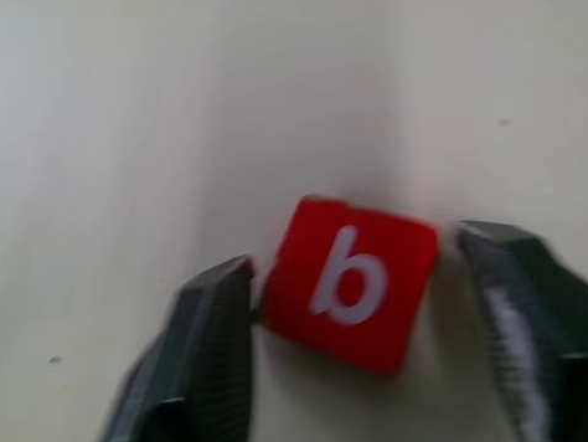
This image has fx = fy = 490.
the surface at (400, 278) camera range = 98 mm
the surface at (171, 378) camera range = 66 mm
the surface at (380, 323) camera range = 97 mm
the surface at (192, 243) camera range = 125 mm
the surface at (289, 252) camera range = 103 mm
